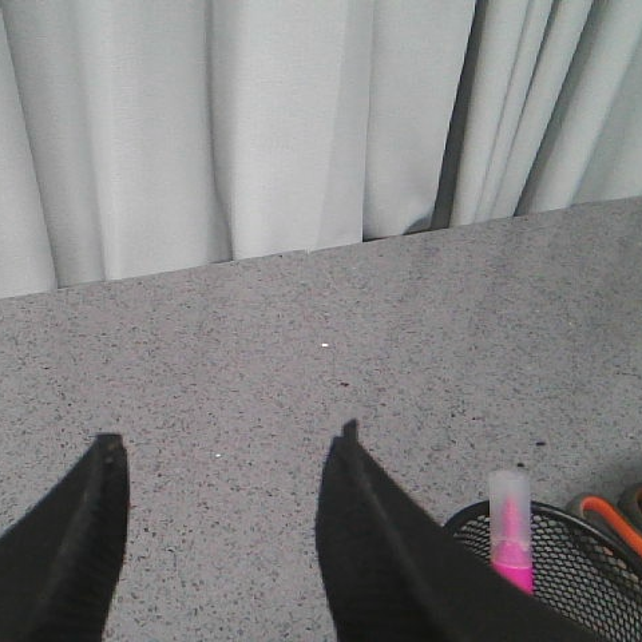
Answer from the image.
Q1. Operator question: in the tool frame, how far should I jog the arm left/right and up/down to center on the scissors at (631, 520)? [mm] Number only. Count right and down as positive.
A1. 229, 178

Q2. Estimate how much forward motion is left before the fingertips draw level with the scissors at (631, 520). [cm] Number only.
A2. 20.5

